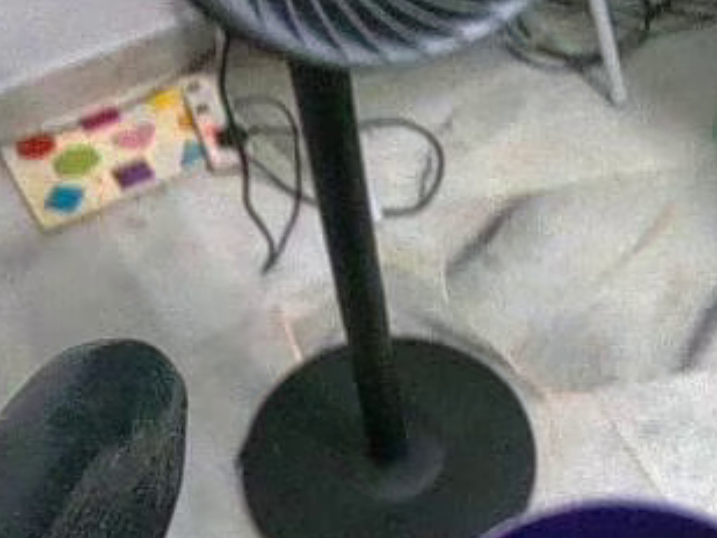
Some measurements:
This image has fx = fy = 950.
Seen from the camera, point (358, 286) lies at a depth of 729 millimetres.
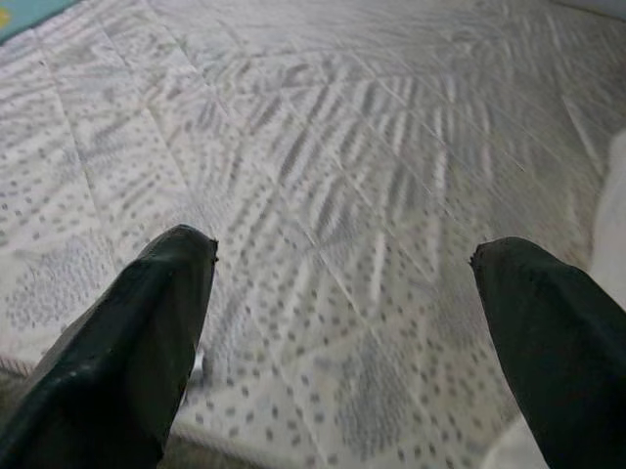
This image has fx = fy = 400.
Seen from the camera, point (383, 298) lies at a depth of 425 millimetres.
